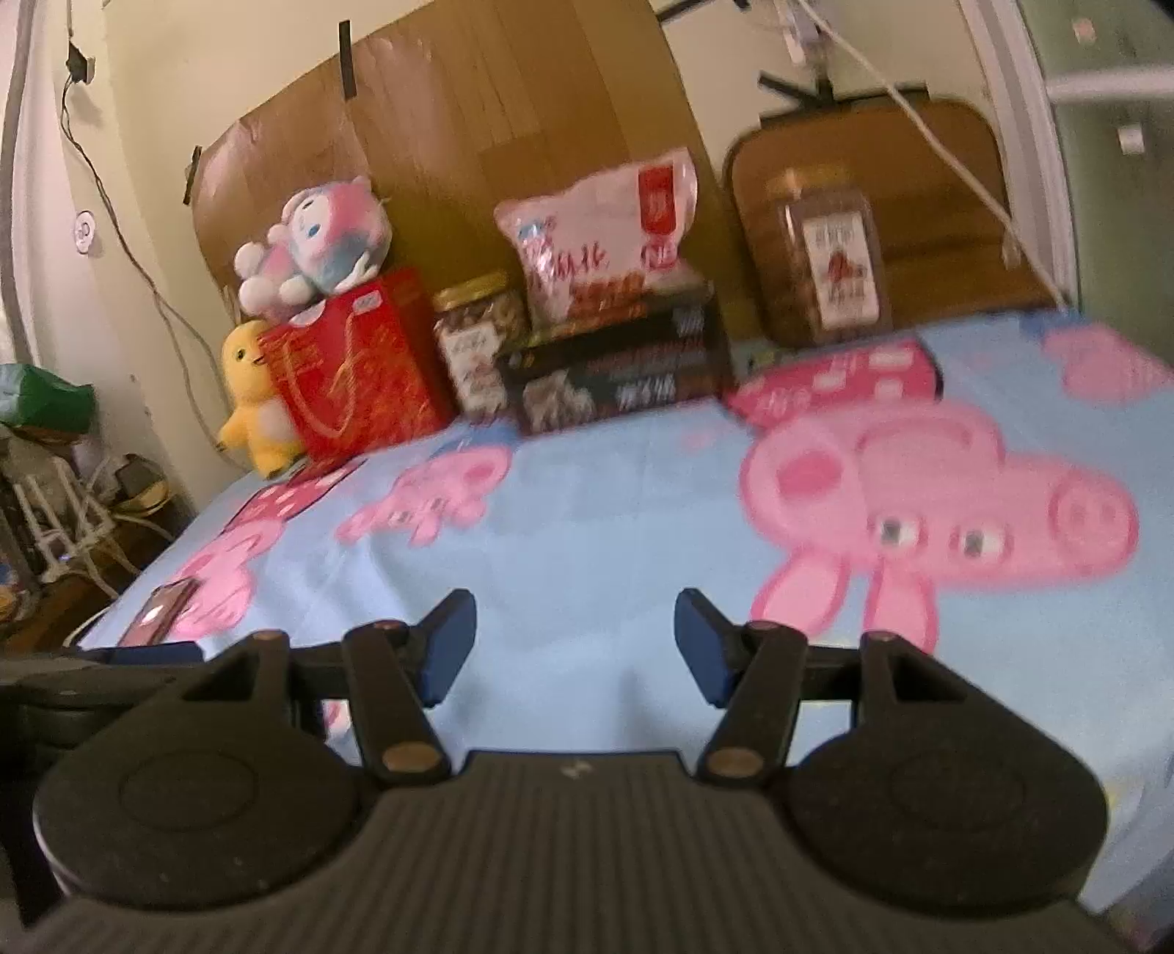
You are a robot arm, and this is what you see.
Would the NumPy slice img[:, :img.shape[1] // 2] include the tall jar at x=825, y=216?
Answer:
no
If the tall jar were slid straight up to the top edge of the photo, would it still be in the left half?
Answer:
no
